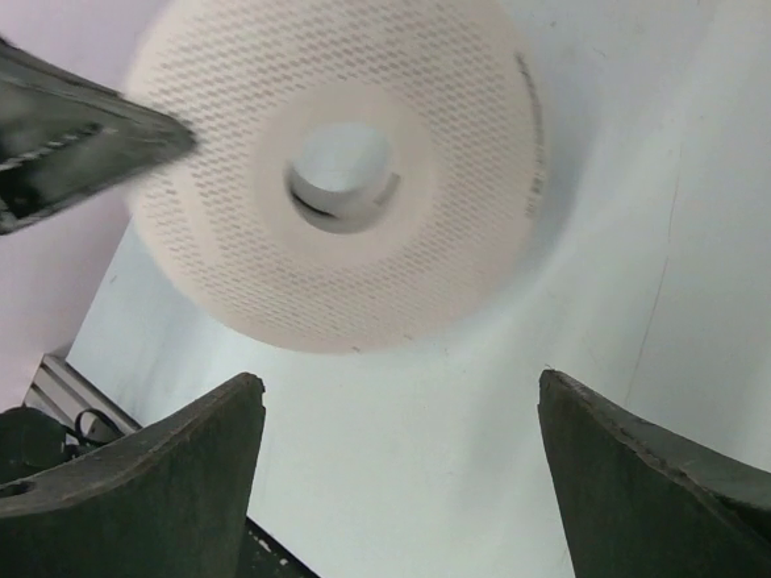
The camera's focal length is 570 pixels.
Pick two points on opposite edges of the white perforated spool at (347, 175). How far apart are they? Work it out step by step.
Real span ≈ 18.3 cm
Opposite edges: (151, 175), (544, 175)
Apparent span = 544 - 151 = 393 px
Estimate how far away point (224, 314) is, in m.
0.29
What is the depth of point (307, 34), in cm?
22.8
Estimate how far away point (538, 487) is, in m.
0.34
